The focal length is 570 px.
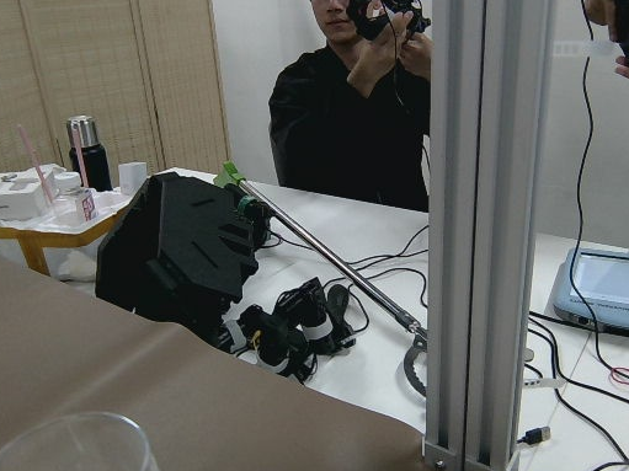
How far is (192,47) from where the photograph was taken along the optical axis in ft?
7.635

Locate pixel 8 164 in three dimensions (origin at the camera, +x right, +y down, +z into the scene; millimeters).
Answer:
(-923, -215, 1714)

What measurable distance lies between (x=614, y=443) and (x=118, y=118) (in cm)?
195.9

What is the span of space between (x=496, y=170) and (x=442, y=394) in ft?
0.574

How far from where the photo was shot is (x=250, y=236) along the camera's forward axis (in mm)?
891

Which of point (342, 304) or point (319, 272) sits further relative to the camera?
point (319, 272)

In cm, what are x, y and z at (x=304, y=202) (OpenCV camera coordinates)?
(-2.3, -7.7, 131.5)

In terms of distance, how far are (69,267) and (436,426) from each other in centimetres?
75.1

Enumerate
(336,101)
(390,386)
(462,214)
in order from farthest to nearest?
(336,101) → (390,386) → (462,214)

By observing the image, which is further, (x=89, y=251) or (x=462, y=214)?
(x=89, y=251)

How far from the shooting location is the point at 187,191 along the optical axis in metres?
0.885

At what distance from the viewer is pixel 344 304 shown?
2.738 feet

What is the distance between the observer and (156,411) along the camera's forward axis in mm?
532

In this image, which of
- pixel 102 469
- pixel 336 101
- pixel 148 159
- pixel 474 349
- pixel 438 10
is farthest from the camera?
pixel 148 159

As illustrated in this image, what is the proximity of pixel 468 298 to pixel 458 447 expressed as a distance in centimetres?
12.7

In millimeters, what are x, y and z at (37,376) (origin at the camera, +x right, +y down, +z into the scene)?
(-286, 146, 593)

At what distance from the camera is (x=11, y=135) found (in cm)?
173.6

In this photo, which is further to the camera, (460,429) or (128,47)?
(128,47)

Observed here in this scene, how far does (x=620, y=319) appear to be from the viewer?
746mm

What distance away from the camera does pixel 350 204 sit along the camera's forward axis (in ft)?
4.196

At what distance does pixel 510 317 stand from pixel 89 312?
1.742 ft

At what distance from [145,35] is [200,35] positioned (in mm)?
275

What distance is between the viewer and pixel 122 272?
2.561 feet
